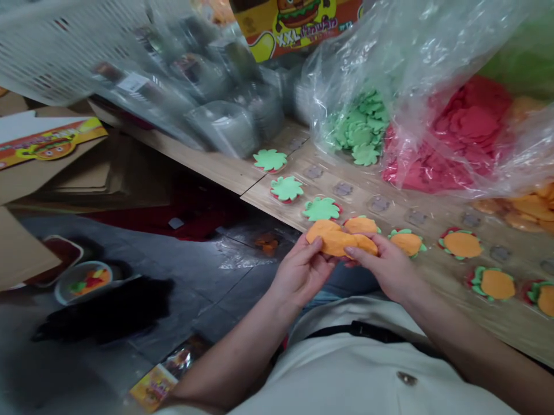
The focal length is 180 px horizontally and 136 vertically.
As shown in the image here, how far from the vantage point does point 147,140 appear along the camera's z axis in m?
0.505

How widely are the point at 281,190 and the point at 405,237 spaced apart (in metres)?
0.259

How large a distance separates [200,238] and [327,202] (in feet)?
3.164

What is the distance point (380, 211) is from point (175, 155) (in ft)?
1.625

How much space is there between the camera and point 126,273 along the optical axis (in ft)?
4.073

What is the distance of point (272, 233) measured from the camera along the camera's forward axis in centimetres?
100.6

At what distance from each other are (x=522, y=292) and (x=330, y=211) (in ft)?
1.252

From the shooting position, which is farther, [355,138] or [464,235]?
[355,138]

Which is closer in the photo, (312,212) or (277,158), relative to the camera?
(312,212)

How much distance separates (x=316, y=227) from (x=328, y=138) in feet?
0.829

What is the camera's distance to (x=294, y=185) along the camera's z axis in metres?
0.366

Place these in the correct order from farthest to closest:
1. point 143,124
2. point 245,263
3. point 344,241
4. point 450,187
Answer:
point 245,263 → point 143,124 → point 450,187 → point 344,241

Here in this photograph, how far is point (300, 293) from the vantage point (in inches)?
9.28

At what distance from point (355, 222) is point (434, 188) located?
0.650ft

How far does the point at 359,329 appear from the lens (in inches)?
10.19

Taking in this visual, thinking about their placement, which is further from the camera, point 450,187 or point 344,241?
point 450,187

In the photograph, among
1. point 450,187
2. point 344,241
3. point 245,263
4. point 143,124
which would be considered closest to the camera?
point 344,241

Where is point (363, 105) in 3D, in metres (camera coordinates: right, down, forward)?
(0.189, -0.295, 0.363)

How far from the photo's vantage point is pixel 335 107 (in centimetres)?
35.0

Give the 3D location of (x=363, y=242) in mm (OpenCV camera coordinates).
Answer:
(130, 70, 254)

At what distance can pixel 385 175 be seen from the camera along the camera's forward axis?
0.348 m

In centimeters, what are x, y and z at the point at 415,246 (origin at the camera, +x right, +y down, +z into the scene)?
(24.5, 9.2, 28.1)

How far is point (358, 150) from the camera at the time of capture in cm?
37.9
